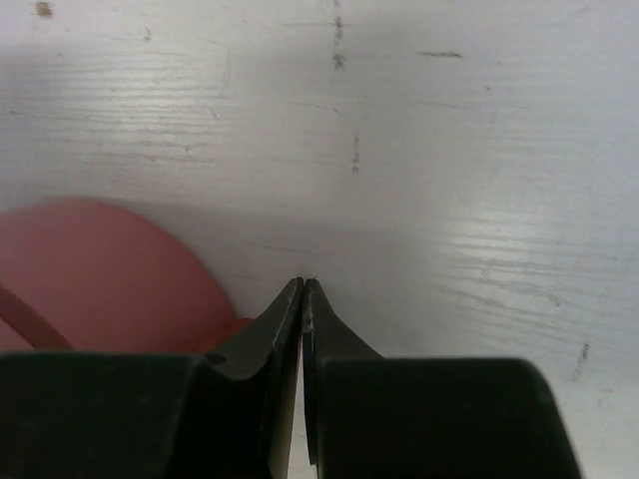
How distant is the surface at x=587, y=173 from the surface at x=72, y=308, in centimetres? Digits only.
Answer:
15.9
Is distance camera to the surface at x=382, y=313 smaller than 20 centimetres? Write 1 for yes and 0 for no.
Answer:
1
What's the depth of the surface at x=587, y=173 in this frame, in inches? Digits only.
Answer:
4.5
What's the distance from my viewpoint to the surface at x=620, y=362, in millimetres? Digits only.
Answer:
128
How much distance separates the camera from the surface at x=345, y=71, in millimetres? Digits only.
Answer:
122
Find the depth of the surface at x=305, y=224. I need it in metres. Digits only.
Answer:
0.142
